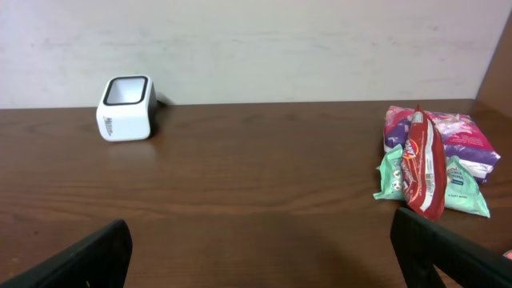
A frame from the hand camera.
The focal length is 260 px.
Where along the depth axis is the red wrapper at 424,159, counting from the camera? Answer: Close to 12.1 inches.
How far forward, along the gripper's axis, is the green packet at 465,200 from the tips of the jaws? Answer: Something like 7.1 inches.
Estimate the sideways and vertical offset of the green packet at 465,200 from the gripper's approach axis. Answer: It's 9.9 inches right and 4.6 inches down.
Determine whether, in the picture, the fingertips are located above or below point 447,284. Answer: In the picture, the fingertips are above point 447,284.
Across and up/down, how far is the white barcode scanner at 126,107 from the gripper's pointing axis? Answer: Go 8.7 inches left and 2.3 inches down.
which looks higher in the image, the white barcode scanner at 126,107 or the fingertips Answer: In the image, the white barcode scanner at 126,107 appears higher than the fingertips.
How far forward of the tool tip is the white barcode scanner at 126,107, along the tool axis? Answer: About 14.0 inches.
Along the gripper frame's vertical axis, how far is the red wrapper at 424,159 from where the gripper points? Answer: It's 2.9 inches down in the gripper's frame.
